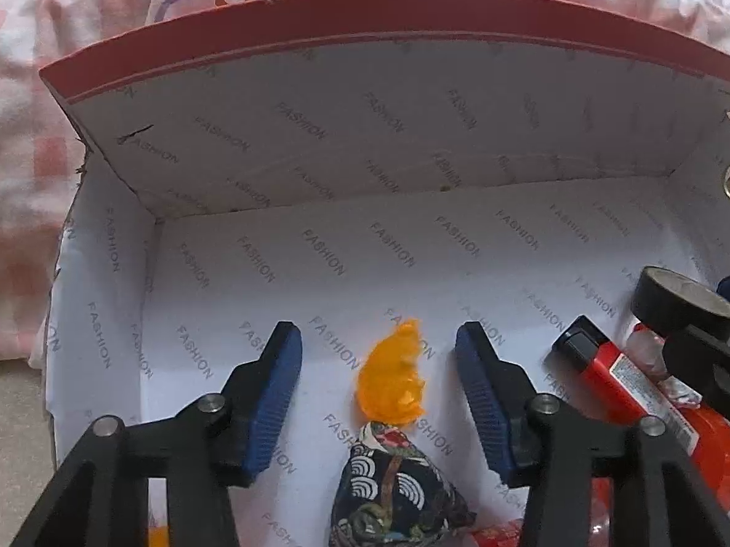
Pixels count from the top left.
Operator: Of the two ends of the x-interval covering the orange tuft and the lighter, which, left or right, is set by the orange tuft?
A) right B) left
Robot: B
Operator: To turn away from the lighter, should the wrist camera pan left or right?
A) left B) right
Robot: A
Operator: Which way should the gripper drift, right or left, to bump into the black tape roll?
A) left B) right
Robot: B
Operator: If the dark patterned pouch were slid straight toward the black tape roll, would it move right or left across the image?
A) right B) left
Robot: A
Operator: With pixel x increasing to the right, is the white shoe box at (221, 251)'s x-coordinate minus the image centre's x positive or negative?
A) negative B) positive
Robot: A
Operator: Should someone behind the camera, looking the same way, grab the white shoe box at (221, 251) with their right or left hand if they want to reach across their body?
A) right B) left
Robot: A
